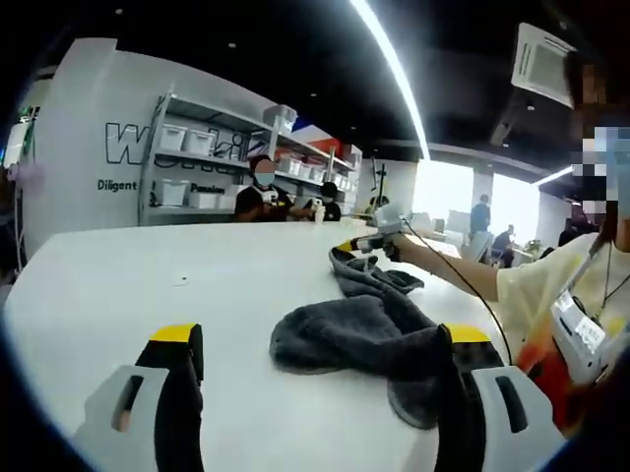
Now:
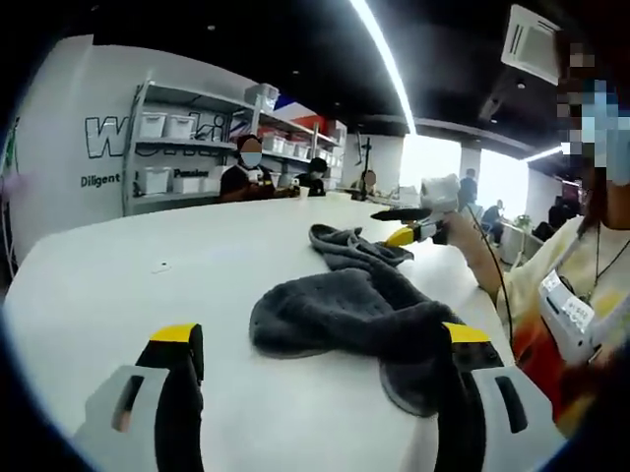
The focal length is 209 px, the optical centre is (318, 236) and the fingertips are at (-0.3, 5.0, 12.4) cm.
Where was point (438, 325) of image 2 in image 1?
[440, 340]
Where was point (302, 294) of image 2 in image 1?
[321, 317]
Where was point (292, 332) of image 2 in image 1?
[311, 350]
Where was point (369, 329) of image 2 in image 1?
[379, 351]
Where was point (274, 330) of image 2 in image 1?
[294, 348]
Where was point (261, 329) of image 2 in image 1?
[282, 347]
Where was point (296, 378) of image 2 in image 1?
[312, 391]
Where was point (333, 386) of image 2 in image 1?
[344, 401]
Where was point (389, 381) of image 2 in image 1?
[395, 397]
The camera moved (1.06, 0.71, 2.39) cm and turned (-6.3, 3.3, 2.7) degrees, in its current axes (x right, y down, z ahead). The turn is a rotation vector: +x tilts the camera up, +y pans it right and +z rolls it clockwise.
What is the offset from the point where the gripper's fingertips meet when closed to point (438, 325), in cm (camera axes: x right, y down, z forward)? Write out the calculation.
Same point in image 1: (440, 340)
Lens distortion: too large to triangulate
Depth: about 16.6 cm
Right of the camera: about 11.7 cm
Down from the camera: about 8.8 cm
From the fingertips = (right, down, depth) - fingertips = (11.7, 8.8, 16.6) - (-0.3, 5.0, 12.4) = (12.0, 3.8, 4.2) cm
Between the fingers? no
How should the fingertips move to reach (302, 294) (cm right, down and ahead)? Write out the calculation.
Same point in image 1: (321, 317)
Lens distortion: too large to triangulate
Depth: about 21.8 cm
Right of the camera: about -1.7 cm
Down from the camera: about 6.3 cm
From the fingertips = (right, down, depth) - fingertips = (-1.7, 6.3, 21.8) - (-0.3, 5.0, 12.4) = (-1.4, 1.3, 9.4) cm
Between the fingers? no
